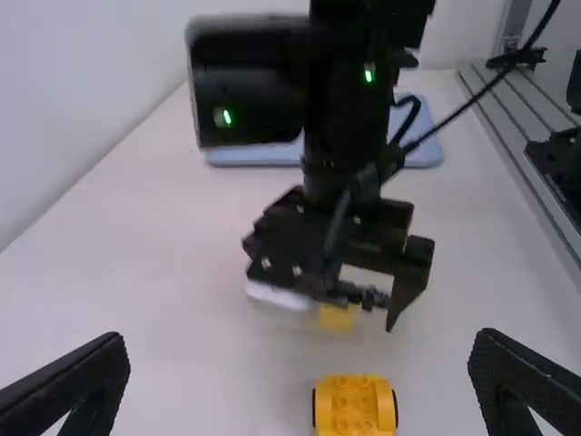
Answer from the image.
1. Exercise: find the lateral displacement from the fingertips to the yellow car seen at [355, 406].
right 0.040 metres
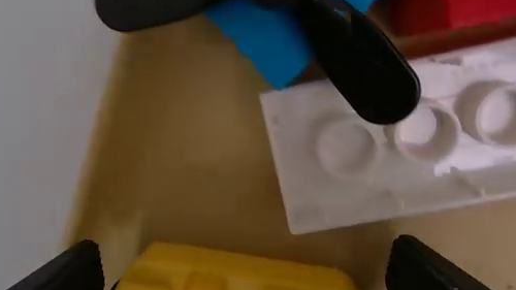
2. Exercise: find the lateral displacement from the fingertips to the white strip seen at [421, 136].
right 0.036 metres
